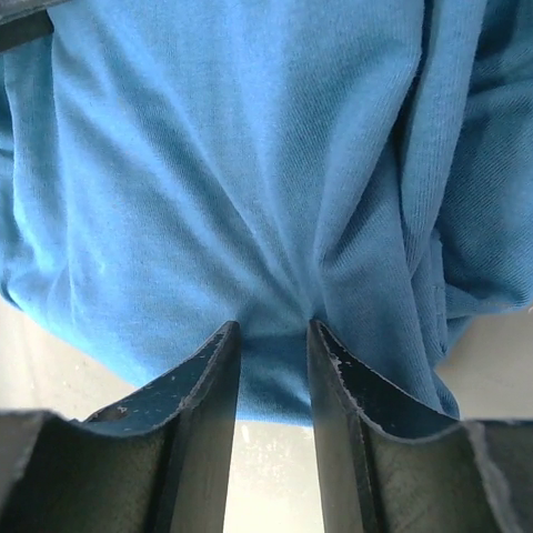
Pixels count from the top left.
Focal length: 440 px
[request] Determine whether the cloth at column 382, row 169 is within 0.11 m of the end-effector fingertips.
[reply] Yes
